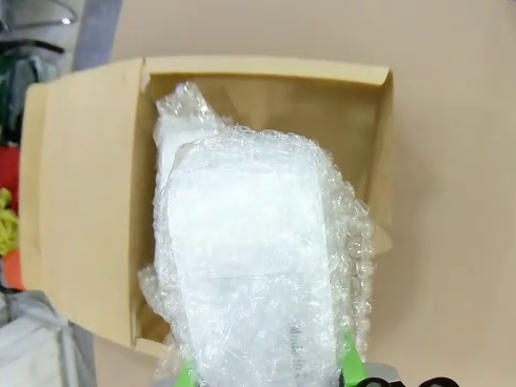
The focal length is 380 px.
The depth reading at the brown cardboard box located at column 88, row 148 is 29.5 cm.
